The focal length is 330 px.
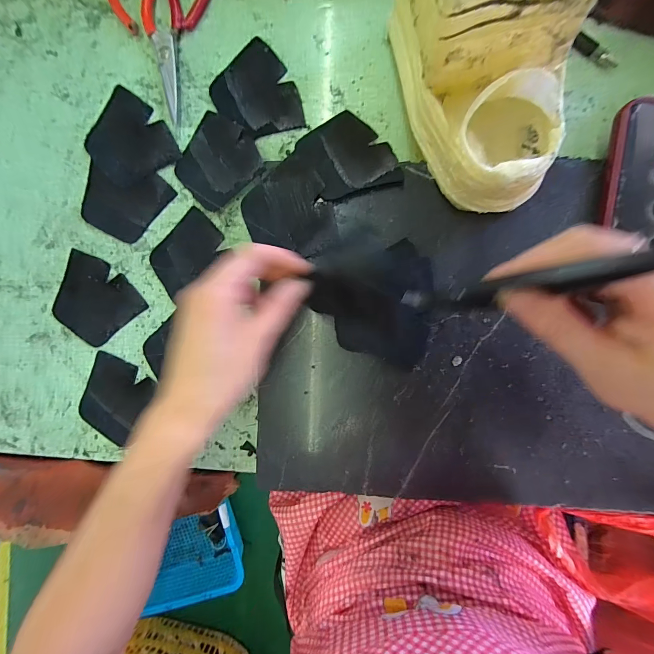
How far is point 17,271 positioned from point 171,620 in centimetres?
133.3

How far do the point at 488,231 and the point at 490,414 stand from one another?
0.157 m

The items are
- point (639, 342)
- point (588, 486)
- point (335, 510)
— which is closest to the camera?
point (639, 342)

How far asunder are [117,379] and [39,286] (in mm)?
126

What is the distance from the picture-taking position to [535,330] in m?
0.166

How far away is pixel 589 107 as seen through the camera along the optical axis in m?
0.298

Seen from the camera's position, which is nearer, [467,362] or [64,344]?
[467,362]

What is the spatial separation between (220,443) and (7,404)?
0.751ft

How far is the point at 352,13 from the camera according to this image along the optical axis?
31.0 cm

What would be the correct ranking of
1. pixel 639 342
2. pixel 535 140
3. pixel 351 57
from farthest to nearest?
1. pixel 351 57
2. pixel 535 140
3. pixel 639 342

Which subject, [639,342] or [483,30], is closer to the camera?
[639,342]

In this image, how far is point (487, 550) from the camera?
12.92 inches

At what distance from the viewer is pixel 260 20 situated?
316 mm

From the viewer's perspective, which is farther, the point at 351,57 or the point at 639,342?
the point at 351,57

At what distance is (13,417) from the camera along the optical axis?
341 mm

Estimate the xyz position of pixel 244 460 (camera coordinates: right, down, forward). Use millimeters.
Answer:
(-82, 132, 324)

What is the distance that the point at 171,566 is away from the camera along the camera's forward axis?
1076 millimetres

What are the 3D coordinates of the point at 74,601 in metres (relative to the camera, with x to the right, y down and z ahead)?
(-0.174, 0.190, 0.227)

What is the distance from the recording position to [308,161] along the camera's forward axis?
11.17 inches

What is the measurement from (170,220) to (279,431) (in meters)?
0.231

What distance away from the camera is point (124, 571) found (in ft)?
0.782

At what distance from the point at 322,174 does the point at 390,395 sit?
201mm

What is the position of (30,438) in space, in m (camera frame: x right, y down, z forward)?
(-0.310, 0.116, 0.342)
